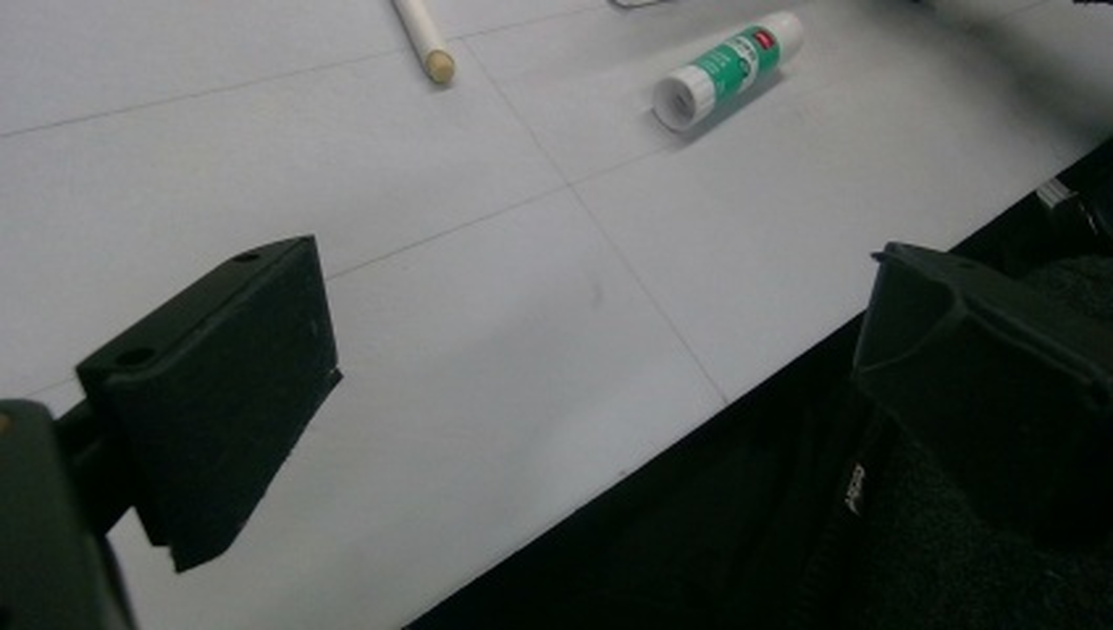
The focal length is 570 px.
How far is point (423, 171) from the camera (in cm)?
22.1
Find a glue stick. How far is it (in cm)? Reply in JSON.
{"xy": [702, 85], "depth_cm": 24.9}
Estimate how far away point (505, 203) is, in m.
0.22
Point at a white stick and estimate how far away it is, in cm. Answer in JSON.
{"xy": [431, 45], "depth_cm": 23.7}
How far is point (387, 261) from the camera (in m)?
0.20
